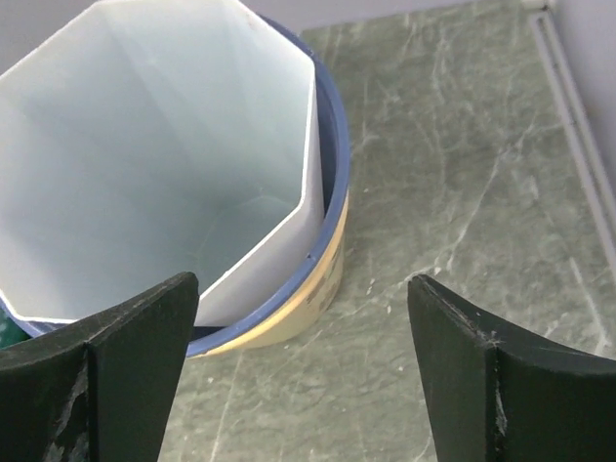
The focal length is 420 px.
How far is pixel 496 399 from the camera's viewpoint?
0.074m

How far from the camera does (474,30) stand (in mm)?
596

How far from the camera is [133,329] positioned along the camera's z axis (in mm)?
99

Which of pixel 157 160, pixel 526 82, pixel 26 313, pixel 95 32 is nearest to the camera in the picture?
pixel 26 313

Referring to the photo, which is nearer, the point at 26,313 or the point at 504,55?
the point at 26,313

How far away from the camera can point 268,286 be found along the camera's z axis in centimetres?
25.0

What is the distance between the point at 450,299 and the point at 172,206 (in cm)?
40.2

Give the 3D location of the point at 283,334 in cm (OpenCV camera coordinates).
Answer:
(-2.5, 10.7, 43.8)

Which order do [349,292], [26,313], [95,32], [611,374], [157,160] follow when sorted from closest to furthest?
1. [611,374]
2. [26,313]
3. [95,32]
4. [157,160]
5. [349,292]

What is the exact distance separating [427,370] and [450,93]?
0.530m

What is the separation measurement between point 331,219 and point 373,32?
47.2 cm

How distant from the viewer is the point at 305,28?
2.083 feet

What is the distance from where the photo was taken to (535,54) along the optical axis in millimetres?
573

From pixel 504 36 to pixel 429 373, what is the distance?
614 millimetres

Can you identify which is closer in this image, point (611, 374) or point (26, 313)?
point (611, 374)

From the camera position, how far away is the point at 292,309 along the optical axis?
0.927 feet

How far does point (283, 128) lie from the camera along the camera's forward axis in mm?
374

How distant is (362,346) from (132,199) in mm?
297

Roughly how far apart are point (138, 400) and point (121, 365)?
1.4 cm

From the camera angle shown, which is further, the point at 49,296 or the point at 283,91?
the point at 283,91

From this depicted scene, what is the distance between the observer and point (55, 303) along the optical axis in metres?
0.267

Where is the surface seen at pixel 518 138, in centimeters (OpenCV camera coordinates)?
(27.4, -12.0, 54.1)

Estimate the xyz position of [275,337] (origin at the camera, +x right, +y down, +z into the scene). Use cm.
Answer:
(-3.2, 10.7, 42.8)
